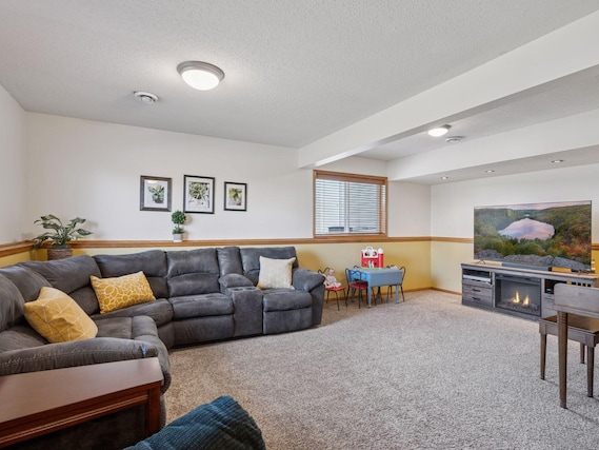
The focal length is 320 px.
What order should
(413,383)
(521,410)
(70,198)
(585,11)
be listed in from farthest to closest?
(70,198) → (413,383) → (521,410) → (585,11)

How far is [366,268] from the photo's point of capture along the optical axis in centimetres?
523

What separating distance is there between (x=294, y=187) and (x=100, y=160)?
267 cm

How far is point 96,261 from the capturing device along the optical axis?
3.44 meters

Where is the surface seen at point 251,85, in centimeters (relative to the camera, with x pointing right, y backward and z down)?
(-43, -286, -124)

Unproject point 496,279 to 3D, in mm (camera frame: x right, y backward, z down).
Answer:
(2969, -4784, 825)

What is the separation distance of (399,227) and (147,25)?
5267 mm

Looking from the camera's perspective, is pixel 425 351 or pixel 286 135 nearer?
pixel 425 351

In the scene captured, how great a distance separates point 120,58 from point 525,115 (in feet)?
12.9

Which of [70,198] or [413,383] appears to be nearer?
[413,383]

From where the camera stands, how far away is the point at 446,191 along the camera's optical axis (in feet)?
20.6

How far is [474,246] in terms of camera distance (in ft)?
17.3

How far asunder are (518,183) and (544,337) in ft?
10.9

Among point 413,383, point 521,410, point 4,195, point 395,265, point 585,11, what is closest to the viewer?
point 585,11

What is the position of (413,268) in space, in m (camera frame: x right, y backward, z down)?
(2.26, -6.33, 0.86)

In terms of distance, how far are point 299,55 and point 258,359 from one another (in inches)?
104

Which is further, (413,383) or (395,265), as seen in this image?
(395,265)

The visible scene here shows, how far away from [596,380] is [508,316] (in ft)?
6.67

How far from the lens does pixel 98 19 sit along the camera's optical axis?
196 cm

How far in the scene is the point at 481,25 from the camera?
1962 mm

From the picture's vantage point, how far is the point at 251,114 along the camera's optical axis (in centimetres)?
358

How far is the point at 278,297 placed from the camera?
3.74m

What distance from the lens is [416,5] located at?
1801mm
